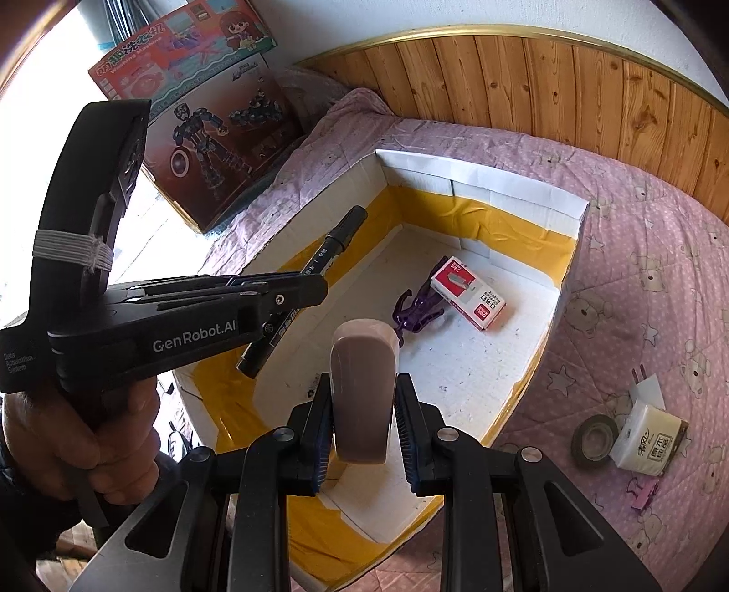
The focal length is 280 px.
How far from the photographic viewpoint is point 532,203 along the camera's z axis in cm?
18.8

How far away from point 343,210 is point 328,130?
453 mm

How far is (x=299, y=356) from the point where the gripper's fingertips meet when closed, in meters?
0.196

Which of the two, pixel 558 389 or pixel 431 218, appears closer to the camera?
pixel 558 389

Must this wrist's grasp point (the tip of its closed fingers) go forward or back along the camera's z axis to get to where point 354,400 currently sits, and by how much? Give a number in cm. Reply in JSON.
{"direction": "back", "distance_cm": 3.3}

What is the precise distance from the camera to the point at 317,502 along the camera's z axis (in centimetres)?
19.1

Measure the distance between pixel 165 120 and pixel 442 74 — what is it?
61.2cm

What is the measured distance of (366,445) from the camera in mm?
101

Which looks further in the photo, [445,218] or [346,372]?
[445,218]

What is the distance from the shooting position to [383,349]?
93 millimetres

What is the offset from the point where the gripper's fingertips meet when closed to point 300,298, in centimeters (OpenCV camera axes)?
(-3.7, -4.2, 2.3)

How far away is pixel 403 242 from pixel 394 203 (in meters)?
0.050

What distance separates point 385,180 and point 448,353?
0.660 ft

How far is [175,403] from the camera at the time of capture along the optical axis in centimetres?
34.2

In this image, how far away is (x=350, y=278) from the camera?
1.086 feet

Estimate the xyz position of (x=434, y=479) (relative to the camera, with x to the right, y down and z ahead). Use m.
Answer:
(0.020, 0.047, 0.066)

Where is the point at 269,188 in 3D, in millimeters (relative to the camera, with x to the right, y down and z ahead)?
(-217, -277, 576)

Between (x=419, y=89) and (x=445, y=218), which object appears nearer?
(x=445, y=218)

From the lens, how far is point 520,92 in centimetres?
33.7

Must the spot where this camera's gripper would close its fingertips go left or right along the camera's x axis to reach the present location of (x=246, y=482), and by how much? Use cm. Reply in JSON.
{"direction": "left", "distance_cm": 3.1}

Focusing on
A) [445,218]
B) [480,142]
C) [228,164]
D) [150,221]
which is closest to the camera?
[445,218]

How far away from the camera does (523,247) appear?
0.772 feet

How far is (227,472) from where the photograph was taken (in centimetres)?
6.4

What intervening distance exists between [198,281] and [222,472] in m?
0.115

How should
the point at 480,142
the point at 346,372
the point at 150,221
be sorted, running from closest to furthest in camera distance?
1. the point at 346,372
2. the point at 480,142
3. the point at 150,221

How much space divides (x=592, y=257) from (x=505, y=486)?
12.20 inches

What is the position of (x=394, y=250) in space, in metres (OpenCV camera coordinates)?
(0.037, -0.072, 0.339)
